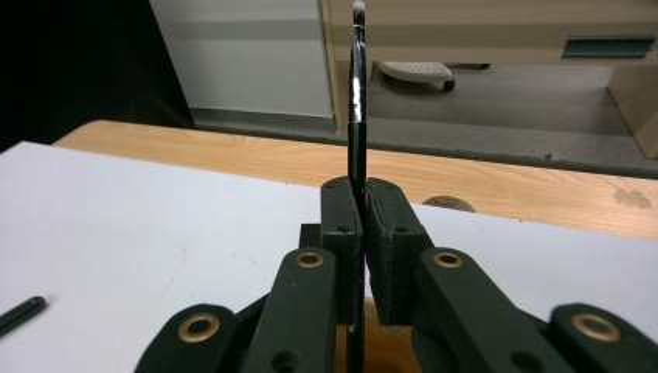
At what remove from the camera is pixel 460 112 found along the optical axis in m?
1.568

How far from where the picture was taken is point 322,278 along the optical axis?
65 millimetres

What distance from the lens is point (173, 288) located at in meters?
0.246

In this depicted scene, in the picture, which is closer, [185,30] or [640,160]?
[640,160]

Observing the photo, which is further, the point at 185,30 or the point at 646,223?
the point at 185,30

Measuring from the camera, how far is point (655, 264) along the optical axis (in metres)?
0.216

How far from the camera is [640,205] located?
0.905ft

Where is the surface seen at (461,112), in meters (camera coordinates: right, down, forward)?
(0.622, -0.341, 1.567)

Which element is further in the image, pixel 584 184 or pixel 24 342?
pixel 584 184

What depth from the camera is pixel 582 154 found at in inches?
49.33

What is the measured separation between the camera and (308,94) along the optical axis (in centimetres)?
146.8

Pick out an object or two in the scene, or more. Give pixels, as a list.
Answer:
- thin black brush [357,100]

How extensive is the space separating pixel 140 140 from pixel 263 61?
3.502ft

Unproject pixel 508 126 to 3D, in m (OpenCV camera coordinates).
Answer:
(0.772, -0.254, 1.440)

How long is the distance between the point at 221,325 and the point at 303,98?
1494 mm

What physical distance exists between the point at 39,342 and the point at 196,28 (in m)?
1.461

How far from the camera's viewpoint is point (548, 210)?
28.4 cm

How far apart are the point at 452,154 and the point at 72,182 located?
4.096 ft
